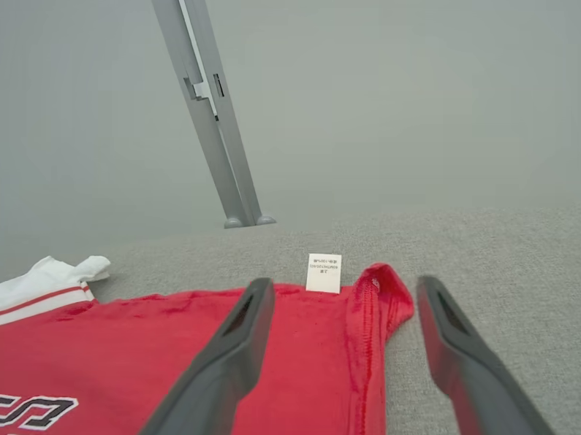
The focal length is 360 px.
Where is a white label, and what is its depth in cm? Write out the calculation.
Location: (323, 273)
Endpoints: (323, 291), (324, 254)
Size in the image = √((324 − 323)² + (291 − 254)²) = 37 px
Physical size ≈ 3.0 cm
Depth = focal length × physical size / size in the image = 360 × 3.0 / 37 = 29.2 cm
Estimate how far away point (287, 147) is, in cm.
66.0
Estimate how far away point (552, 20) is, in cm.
53.6
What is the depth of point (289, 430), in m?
0.19
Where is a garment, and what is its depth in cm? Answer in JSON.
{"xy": [14, 403], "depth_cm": 23.1}
